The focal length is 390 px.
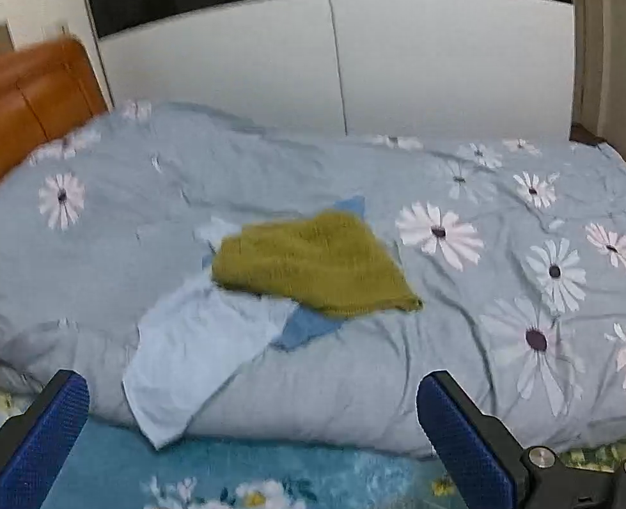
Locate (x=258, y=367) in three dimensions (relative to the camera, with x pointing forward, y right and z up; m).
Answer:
(0.561, -0.079, -0.167)

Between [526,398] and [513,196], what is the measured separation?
0.61 meters

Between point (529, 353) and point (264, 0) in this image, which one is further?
point (264, 0)

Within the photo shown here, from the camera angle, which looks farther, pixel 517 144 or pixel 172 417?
pixel 517 144

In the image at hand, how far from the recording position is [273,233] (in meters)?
0.76

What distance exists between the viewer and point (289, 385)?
0.53 metres

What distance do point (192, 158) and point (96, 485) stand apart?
893 millimetres

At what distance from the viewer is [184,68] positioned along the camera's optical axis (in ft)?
4.38

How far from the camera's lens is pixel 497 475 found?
2.82 inches

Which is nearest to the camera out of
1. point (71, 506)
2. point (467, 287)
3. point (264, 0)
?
point (71, 506)

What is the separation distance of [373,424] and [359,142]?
96.7 centimetres

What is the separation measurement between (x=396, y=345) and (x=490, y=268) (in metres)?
0.28

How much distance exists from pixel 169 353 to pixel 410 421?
0.38 m

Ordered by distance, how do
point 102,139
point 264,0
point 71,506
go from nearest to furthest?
point 71,506, point 102,139, point 264,0

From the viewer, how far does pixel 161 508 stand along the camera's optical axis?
16.47 inches

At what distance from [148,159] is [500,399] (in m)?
0.99

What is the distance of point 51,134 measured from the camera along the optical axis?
99.5 centimetres

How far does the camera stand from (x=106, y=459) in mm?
474

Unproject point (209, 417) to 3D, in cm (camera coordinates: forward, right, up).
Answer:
(50.4, -14.0, -22.9)

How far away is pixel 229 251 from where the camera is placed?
28.81 inches

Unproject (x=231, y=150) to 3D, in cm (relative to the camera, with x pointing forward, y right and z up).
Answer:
(115.4, -24.3, 31.8)

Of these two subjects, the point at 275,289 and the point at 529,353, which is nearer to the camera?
the point at 529,353

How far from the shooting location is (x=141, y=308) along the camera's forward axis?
0.68 meters
